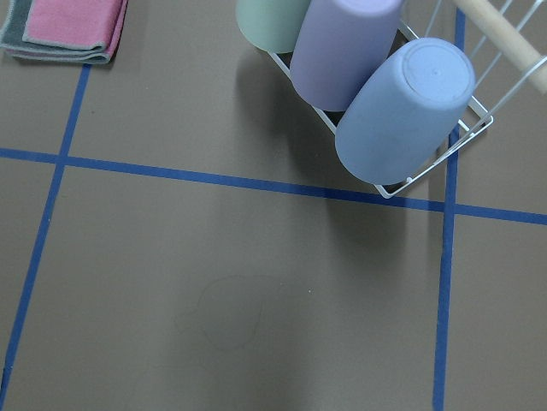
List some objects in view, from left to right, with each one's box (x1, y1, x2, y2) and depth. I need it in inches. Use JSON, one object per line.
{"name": "gray cloth", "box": [0, 0, 111, 64], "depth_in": 17.9}
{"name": "pink cloth", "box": [23, 0, 127, 57], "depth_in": 17.6}
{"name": "green plastic cup", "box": [236, 0, 310, 53], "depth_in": 13.2}
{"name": "white wire dish rack", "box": [268, 0, 547, 199], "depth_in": 9.3}
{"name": "purple plastic cup", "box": [291, 0, 403, 111], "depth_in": 11.0}
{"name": "blue plastic cup", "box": [335, 38, 475, 185], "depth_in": 9.8}

